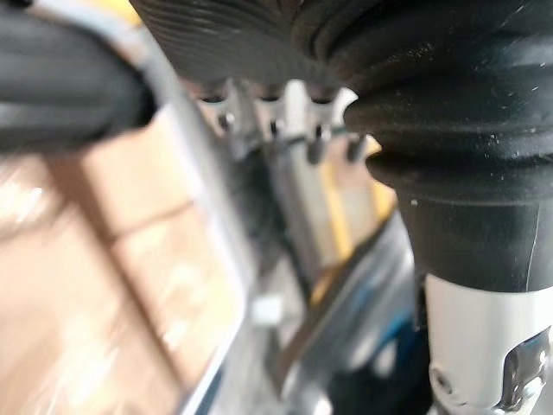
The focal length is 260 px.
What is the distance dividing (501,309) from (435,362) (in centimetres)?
4.2

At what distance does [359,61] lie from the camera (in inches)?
2.53

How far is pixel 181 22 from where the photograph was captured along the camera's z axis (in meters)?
0.08

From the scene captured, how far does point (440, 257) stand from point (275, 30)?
0.272ft

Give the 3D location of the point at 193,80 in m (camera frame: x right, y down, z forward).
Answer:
(-0.035, -0.052, 0.101)

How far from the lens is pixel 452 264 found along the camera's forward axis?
0.08 meters

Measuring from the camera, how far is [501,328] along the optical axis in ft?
0.28

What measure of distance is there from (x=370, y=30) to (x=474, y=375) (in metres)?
0.12

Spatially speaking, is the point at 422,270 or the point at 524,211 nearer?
the point at 524,211

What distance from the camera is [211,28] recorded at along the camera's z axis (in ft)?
0.25

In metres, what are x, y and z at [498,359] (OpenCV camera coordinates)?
(0.070, 0.047, 0.087)

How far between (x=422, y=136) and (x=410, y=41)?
2.0 centimetres

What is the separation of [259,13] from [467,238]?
8.4cm

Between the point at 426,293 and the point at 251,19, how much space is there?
108 millimetres

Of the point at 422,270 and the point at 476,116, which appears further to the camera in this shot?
the point at 422,270

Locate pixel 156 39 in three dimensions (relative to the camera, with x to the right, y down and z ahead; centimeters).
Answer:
(-4.1, -5.6, 8.3)

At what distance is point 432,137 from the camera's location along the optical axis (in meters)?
0.06

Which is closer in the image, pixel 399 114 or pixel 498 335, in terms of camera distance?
pixel 399 114

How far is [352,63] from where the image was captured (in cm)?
6.6

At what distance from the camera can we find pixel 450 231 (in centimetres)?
7.4

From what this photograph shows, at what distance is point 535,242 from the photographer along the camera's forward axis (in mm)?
67
